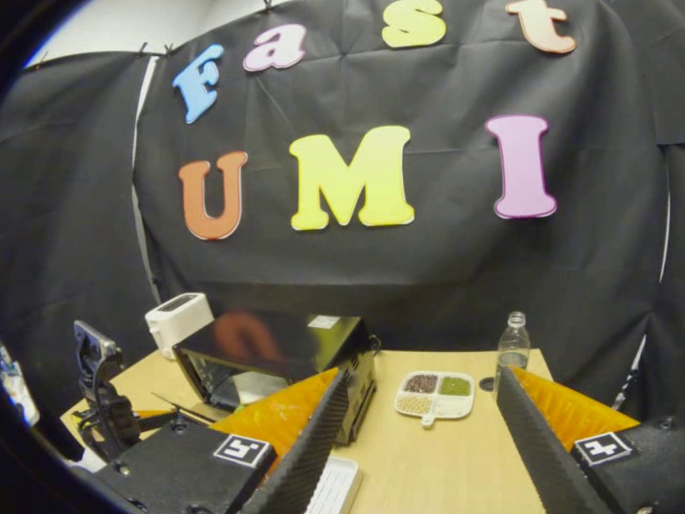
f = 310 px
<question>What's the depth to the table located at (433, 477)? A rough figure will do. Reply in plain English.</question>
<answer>It's about 34 cm away.</answer>
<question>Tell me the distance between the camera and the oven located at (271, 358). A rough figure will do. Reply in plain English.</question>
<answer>It's 47 cm away.</answer>
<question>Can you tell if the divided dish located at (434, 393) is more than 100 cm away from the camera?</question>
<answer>No</answer>
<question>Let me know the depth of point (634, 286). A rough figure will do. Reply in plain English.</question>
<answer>Approximately 54 cm.</answer>
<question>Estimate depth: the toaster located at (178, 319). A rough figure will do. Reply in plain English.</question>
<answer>I'd say 81 cm.</answer>
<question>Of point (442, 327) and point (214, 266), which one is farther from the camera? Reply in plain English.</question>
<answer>Point (214, 266) is farther.</answer>
